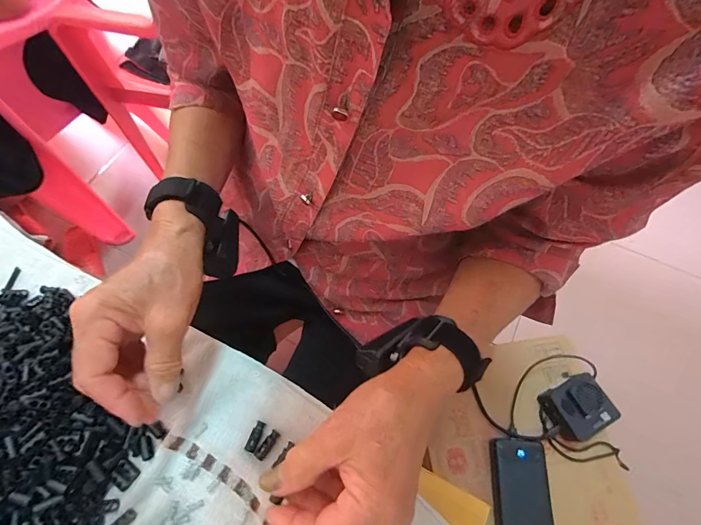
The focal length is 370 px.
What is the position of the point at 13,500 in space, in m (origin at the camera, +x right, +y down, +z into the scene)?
(-0.253, 0.179, 0.274)

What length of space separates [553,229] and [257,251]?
12.38 inches

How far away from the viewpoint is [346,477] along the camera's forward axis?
0.220 metres

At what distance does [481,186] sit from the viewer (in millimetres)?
241

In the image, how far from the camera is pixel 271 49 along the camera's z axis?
0.785 ft

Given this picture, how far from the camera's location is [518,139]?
21.8 cm

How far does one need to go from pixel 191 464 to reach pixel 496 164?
330 millimetres

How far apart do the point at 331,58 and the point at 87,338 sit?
0.228 metres

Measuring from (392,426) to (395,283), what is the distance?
20.2cm

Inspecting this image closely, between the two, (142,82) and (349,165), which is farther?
(142,82)

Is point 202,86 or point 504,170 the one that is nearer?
point 504,170

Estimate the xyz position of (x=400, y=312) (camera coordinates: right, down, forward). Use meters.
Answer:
(0.056, 0.055, 0.404)

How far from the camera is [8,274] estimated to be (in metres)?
0.373

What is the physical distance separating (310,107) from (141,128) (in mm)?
750

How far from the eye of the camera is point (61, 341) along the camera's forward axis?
32.1cm

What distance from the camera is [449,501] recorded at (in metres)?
0.309

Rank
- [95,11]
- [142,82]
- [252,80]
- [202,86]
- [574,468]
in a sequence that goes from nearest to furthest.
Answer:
[252,80], [202,86], [574,468], [95,11], [142,82]

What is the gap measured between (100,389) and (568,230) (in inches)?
13.81

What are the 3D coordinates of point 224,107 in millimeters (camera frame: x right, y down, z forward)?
(-120, -148, 348)

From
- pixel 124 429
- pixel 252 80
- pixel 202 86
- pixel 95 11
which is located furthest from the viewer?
pixel 95 11

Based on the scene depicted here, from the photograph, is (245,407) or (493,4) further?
(245,407)

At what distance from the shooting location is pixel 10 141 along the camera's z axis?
2.124ft

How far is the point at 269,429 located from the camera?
312 millimetres
